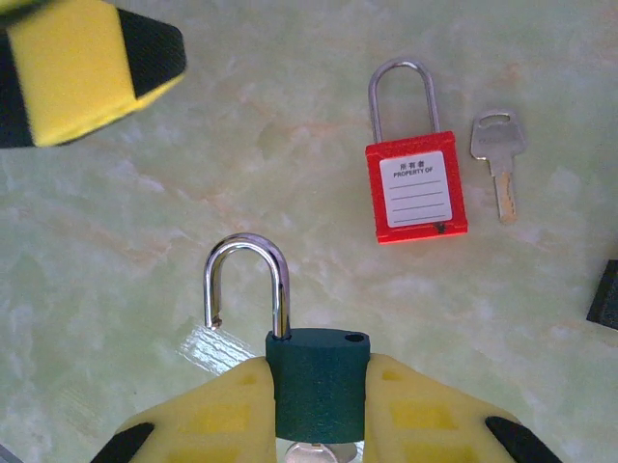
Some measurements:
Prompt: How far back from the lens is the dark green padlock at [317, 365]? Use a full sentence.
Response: The picture puts the dark green padlock at [317, 365] at a depth of 84 millimeters.

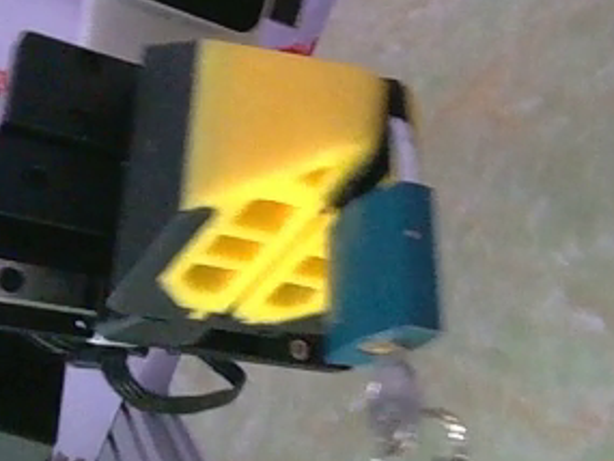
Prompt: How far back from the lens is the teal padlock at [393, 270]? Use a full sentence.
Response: The picture puts the teal padlock at [393, 270] at a depth of 132 millimeters.

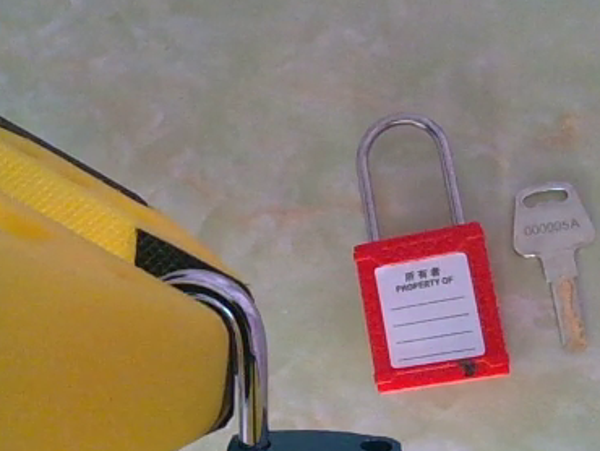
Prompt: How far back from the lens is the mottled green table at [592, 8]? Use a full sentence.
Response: The picture puts the mottled green table at [592, 8] at a depth of 207 millimeters.

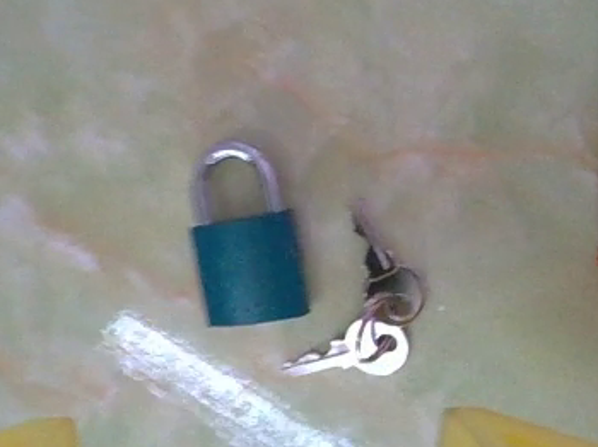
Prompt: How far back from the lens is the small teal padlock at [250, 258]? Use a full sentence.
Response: The picture puts the small teal padlock at [250, 258] at a depth of 150 millimeters.

